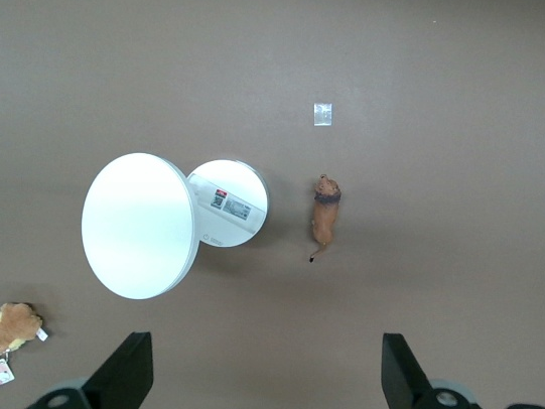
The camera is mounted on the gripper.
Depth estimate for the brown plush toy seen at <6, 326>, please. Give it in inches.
22.4 inches
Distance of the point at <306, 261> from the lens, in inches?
22.1 inches
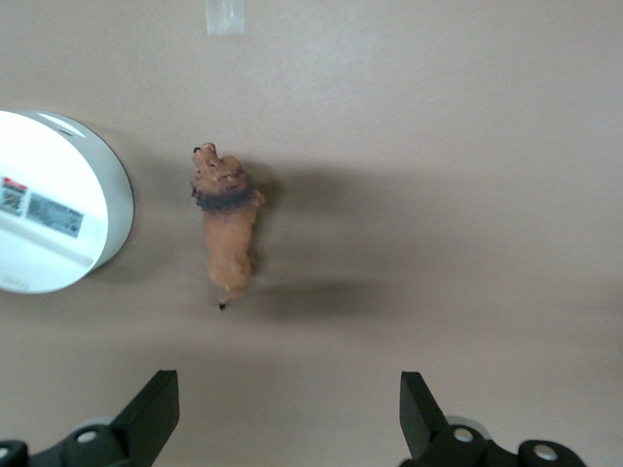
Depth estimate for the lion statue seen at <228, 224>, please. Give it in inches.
8.5 inches
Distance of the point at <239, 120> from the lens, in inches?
10.0 inches
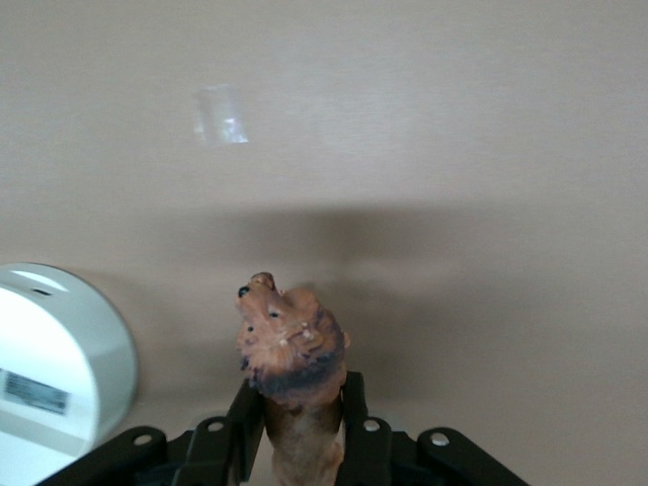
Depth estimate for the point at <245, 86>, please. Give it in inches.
7.7 inches
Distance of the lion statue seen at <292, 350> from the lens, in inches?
4.5 inches
